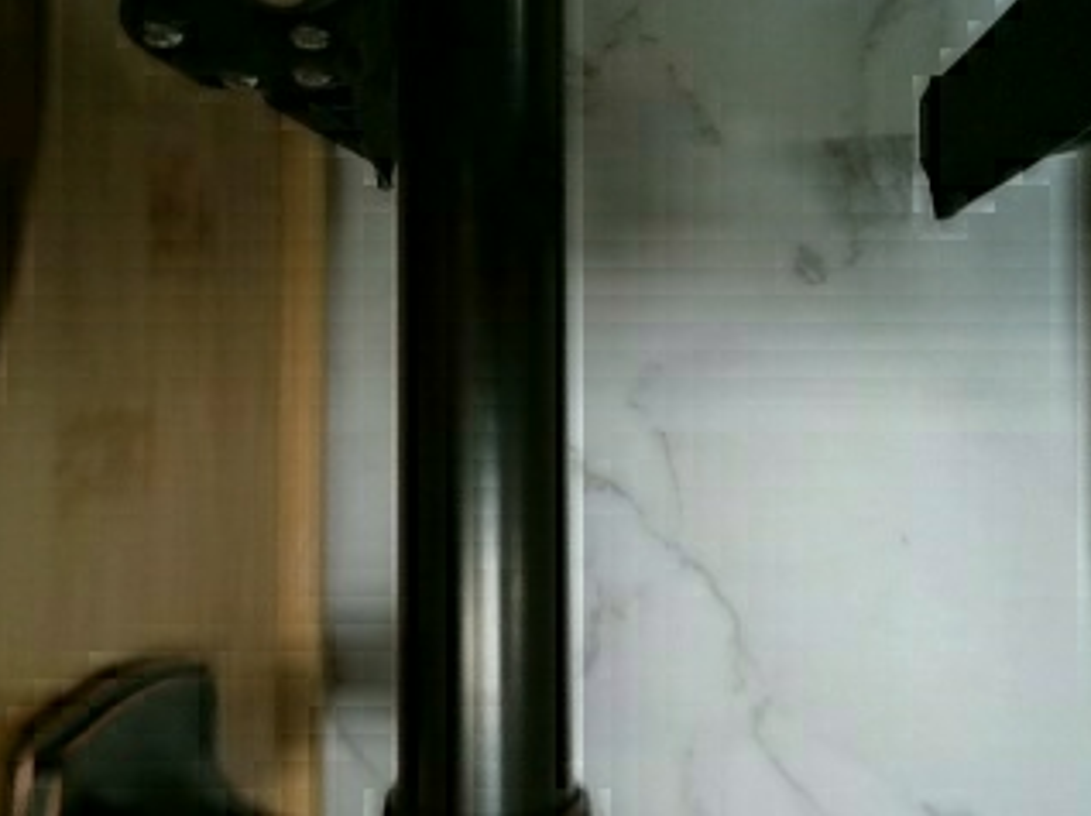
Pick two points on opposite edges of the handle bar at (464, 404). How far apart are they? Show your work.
Physical size ≈ 1.9 cm
Edge pixels: (403, 404), (564, 404)
Apparent size = 564 - 403 = 161 px
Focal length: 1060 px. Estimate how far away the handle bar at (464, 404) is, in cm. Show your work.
Distance from the camera = focal length · physical size / apparent size = 1060 · 1.9 / 161 = 12.5 cm
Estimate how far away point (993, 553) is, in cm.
19.6
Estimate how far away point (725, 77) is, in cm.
21.0
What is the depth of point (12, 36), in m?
0.12
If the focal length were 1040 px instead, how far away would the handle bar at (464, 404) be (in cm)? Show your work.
Distance from the camera = focal length · physical size / apparent size = 1040 · 1.9 / 161 = 12.3 cm
